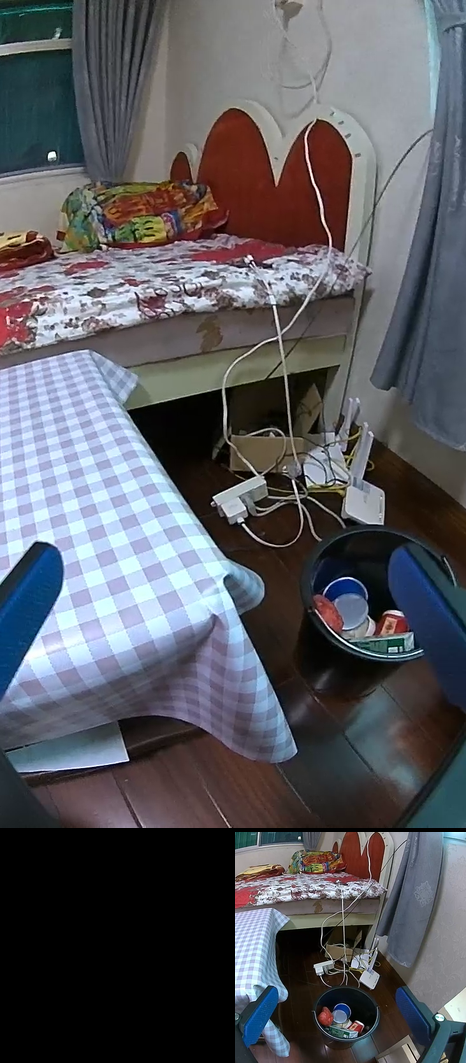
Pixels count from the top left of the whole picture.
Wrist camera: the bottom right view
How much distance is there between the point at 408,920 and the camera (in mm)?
551

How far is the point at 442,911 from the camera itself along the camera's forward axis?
0.548m

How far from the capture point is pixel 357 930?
45.06 inches

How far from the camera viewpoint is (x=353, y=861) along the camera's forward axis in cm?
118.1

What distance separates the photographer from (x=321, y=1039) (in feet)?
1.829

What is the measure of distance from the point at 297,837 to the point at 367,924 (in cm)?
198.3

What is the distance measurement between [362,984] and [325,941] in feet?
1.603

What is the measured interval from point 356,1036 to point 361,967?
56.9 centimetres

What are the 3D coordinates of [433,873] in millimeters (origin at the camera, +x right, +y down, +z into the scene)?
(333, -287, 422)

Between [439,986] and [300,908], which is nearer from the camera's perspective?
[439,986]

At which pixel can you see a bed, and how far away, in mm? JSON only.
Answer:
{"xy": [271, 892], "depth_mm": 637}

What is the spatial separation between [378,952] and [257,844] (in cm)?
238.8

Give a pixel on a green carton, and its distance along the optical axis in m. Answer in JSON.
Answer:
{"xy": [342, 1032], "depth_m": 0.450}

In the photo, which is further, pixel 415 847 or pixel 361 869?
pixel 361 869

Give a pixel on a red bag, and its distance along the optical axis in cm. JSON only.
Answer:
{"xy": [325, 1019], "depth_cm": 47.8}

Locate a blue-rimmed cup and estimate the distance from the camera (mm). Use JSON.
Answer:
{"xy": [342, 1013], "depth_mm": 557}

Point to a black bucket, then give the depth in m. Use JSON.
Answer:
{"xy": [347, 995], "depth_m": 0.583}

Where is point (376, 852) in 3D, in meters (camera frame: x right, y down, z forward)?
(0.209, -0.688, 0.846)

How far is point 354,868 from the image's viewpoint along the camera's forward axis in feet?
3.847

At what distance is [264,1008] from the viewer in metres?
0.079

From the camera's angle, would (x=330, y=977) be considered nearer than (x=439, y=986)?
No

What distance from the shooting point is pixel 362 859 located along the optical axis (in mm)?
1044
